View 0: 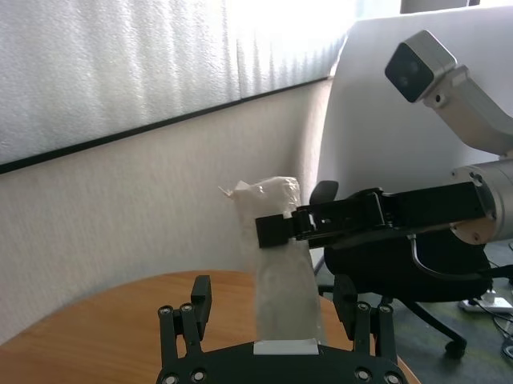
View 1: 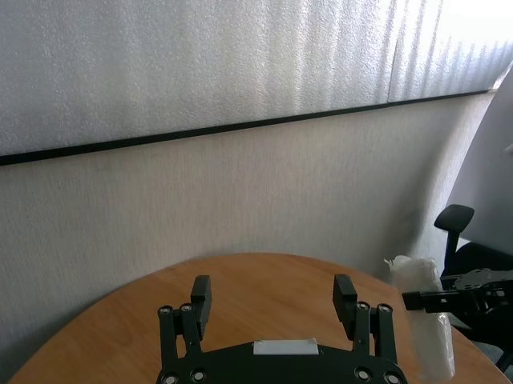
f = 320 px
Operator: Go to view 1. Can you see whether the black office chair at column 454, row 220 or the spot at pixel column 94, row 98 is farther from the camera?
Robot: the black office chair at column 454, row 220
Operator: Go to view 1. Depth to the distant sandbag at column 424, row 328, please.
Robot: 13.4 inches
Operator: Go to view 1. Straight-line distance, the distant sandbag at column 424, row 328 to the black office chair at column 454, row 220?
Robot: 34.4 inches
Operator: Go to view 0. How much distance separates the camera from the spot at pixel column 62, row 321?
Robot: 18.8 inches
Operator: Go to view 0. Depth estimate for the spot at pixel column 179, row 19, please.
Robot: 23.0 inches
